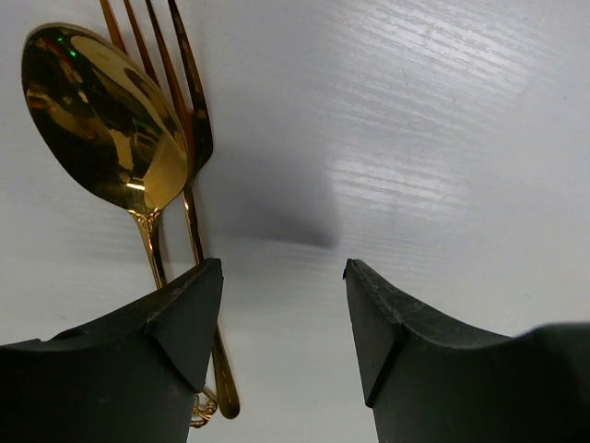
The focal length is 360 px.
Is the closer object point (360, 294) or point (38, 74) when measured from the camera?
point (38, 74)

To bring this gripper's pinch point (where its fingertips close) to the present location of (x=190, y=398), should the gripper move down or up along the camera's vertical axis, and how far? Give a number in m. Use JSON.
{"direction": "down", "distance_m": 0.034}

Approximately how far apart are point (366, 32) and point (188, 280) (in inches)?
3.86

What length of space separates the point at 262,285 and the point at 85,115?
0.096 metres

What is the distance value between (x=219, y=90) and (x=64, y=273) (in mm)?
98

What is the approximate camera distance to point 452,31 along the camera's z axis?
0.118 metres

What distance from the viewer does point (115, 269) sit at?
0.147 m

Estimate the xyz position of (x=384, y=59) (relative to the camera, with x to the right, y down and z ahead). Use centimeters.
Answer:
(2.9, -5.6, 11.9)

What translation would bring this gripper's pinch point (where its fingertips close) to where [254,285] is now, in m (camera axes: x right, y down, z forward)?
(-0.013, 0.010, 0.012)

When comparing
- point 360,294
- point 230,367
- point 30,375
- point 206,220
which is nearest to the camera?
point 30,375

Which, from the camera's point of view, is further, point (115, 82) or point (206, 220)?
point (206, 220)

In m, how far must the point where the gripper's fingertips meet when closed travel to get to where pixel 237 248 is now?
0.020

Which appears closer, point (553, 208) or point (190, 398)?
point (190, 398)

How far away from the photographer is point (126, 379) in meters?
0.066

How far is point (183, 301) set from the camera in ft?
0.327

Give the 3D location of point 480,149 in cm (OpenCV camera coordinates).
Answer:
(7.3, -3.0, 14.2)

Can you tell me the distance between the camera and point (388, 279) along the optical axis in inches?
6.71

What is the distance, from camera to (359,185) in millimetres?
143

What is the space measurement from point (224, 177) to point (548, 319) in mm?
197

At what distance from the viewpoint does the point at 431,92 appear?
5.02 inches

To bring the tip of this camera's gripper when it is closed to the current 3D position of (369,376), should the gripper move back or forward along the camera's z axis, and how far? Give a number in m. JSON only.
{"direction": "back", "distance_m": 0.047}

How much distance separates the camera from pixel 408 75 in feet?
0.404

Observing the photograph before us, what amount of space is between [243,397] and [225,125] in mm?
151

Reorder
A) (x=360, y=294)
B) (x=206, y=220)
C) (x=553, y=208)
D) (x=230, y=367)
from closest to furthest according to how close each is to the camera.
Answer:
(x=360, y=294), (x=206, y=220), (x=553, y=208), (x=230, y=367)

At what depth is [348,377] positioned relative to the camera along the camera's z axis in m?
0.204

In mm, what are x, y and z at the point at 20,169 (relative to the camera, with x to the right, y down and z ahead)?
(-94, -19, 121)

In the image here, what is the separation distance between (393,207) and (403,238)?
0.018 metres
